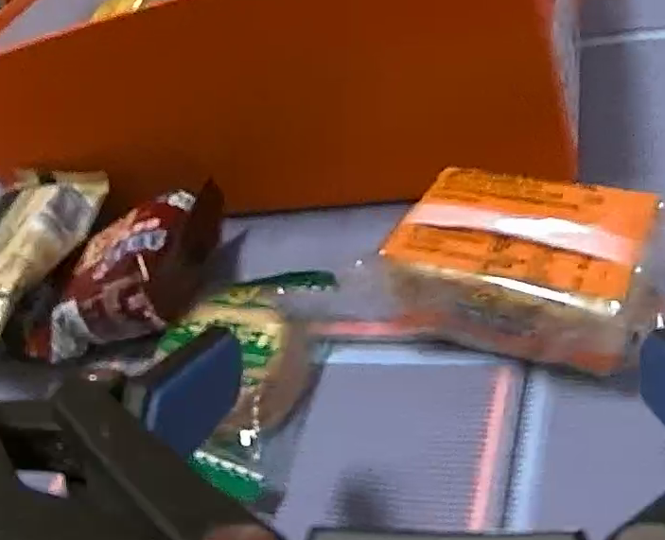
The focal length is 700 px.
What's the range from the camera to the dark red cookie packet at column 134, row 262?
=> 24.6 centimeters
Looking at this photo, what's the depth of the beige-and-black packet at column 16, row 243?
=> 27.6 centimeters
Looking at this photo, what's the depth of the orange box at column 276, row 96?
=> 24.4 centimeters
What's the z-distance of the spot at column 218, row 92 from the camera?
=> 24.9 centimeters
